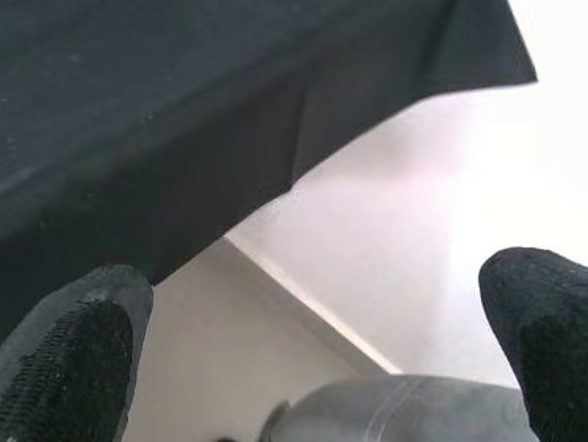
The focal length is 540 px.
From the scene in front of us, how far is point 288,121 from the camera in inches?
10.00

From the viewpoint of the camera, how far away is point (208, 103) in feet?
0.687

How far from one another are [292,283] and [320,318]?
0.252 feet

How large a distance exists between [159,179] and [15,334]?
138 millimetres

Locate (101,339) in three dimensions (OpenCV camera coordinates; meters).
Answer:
(-0.028, 0.017, 0.077)

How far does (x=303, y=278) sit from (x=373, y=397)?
1.742 feet

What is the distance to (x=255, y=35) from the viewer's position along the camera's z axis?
228 mm

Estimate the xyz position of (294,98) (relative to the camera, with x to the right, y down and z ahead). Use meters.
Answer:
(0.000, -0.056, 0.247)

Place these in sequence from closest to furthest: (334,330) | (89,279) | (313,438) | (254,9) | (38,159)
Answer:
(89,279) < (38,159) < (254,9) < (313,438) < (334,330)

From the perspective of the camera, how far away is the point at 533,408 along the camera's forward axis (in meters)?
0.084

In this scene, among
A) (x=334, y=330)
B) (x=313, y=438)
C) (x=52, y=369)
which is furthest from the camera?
(x=334, y=330)

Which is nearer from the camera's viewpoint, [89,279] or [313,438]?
[89,279]

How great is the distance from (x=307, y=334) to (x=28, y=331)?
84.2cm

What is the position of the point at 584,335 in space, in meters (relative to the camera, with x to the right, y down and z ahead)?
(0.039, 0.015, 0.072)

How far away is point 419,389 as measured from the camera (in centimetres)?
36.4

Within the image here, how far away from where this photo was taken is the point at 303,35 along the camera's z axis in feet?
0.791

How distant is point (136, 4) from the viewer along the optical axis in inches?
8.52

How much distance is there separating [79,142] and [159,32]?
0.061m

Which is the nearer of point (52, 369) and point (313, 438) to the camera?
point (52, 369)

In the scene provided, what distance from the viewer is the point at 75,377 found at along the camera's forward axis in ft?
0.228

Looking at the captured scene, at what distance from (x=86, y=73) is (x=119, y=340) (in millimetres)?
140

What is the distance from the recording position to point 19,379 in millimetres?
65

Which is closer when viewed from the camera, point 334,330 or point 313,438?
point 313,438
